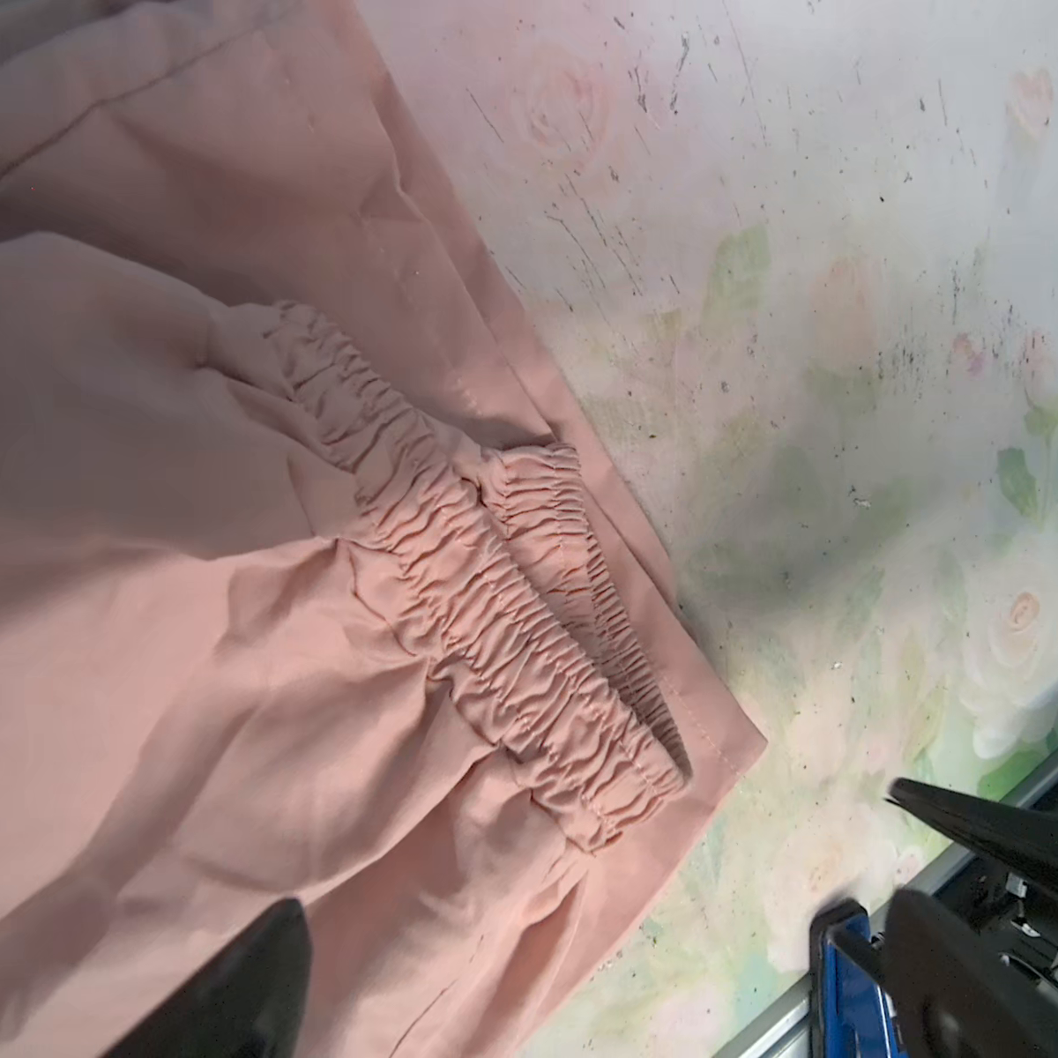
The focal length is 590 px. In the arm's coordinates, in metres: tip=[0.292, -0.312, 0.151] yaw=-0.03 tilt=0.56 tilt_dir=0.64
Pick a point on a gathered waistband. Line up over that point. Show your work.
Gathered waistband: at (495, 632)
Where the gripper would land: (448, 709)
Gap right in the picture ≈ 0.016 m
Gap up in the picture ≈ 0.021 m
Picture right, in the arm's axes = (cos(yaw), sin(yaw)) = (cos(-0.03), sin(-0.03)) = (1.000, -0.030)
Picture up, in the arm's axes = (-sin(yaw), cos(yaw)) = (0.030, 1.000)
Move = gap right · picture right + gap up · picture up = 0.016 · (1.000, -0.030) + 0.021 · (0.030, 1.000) = (0.017, 0.021) m
New position = tip + move = (0.292, -0.312) + (0.017, 0.021) = (0.309, -0.291) m
Length of the move = √(0.017² + 0.021²) = 0.027 m
Lined up already (within 0.02 m)? 0.027 ≥ 0.02, so no
